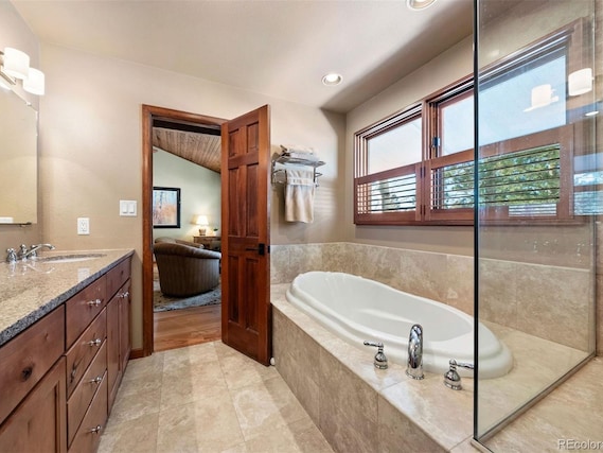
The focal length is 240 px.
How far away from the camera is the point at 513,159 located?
141 cm

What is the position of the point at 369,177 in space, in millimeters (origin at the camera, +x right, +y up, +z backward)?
(696, 511, -2585)

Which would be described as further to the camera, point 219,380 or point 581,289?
point 219,380

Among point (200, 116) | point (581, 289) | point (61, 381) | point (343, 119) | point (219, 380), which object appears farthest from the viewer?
point (343, 119)

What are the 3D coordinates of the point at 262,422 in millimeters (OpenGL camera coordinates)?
(-225, -1091, -1337)

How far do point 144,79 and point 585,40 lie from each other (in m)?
2.83

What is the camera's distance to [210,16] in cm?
150

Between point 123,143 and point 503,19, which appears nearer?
point 503,19

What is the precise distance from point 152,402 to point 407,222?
2.27 m

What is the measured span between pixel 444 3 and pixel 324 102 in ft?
4.21

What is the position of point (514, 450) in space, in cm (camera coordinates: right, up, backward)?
(65, -68, -78)

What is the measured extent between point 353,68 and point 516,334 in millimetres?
2116

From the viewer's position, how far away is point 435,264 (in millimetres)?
1953

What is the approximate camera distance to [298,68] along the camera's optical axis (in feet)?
6.67

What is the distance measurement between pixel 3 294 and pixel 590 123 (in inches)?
98.4

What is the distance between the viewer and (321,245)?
8.91 ft

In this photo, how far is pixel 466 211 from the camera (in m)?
1.77

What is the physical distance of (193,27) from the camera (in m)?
1.58

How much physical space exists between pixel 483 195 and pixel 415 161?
1109 millimetres

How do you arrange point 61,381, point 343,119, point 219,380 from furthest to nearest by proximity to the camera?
point 343,119
point 219,380
point 61,381

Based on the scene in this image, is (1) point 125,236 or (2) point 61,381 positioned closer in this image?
(2) point 61,381

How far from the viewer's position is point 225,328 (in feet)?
7.21

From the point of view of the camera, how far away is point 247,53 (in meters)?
1.84
